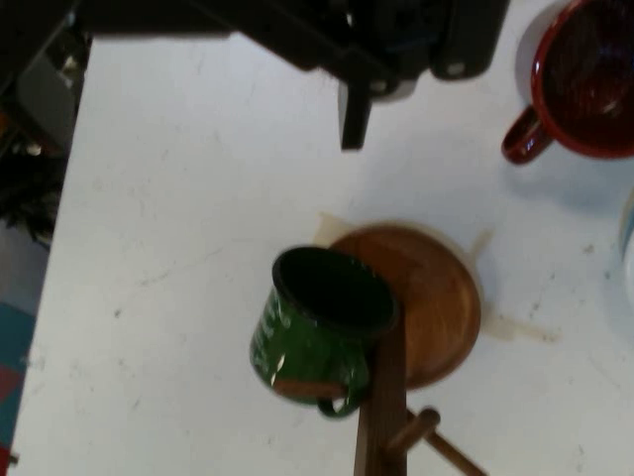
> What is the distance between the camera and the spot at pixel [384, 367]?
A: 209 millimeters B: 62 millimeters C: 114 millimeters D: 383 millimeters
D
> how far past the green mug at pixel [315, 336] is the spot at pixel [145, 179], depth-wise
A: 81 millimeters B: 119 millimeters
B
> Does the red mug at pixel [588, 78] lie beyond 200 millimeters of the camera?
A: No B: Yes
B
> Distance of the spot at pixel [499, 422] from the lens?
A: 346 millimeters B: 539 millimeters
B
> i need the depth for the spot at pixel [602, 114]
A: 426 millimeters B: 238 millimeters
A
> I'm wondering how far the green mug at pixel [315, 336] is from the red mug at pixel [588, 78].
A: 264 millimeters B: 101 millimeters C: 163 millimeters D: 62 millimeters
A
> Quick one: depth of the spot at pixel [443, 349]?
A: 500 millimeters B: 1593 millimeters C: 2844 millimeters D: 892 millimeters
A
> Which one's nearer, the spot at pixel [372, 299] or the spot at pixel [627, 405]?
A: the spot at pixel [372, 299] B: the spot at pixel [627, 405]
A
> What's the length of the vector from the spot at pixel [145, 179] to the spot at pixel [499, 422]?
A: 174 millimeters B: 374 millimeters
B
